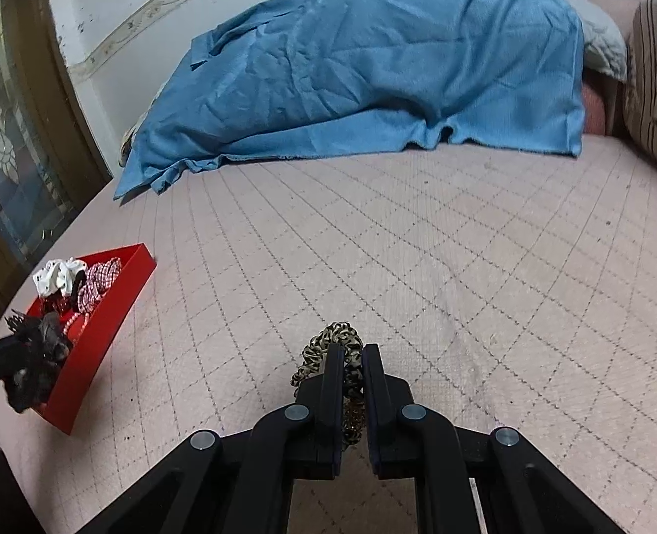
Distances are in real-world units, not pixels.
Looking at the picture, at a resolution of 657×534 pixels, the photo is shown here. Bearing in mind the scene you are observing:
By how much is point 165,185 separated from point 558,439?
68.7cm

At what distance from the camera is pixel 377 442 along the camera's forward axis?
69 mm

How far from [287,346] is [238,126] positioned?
0.462 metres

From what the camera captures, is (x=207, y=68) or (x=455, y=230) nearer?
(x=455, y=230)

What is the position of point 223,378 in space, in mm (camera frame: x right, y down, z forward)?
(-77, 79, 200)

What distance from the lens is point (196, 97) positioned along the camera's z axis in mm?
541

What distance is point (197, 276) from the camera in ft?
0.978

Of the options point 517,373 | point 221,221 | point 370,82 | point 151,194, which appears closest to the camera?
point 517,373

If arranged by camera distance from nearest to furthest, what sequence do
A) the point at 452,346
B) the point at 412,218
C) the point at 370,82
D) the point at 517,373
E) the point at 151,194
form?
the point at 517,373 < the point at 452,346 < the point at 412,218 < the point at 370,82 < the point at 151,194

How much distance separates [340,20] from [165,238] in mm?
429

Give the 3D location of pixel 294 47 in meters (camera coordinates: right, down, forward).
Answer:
(-0.062, -0.367, 0.409)

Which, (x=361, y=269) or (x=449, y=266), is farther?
(x=361, y=269)

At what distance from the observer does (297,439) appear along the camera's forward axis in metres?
0.071

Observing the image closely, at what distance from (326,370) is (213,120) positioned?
56.6cm

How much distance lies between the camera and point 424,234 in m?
0.260

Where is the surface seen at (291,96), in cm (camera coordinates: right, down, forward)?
(-6.6, -28.8, 45.3)

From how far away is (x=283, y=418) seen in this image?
75 millimetres

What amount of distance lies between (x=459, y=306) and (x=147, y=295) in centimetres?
31.2

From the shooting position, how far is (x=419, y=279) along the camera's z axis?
0.225 metres

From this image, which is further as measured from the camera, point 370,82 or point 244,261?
point 370,82

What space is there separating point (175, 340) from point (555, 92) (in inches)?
23.10

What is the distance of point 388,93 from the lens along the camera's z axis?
41.0 cm

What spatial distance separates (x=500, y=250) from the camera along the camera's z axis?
8.74 inches
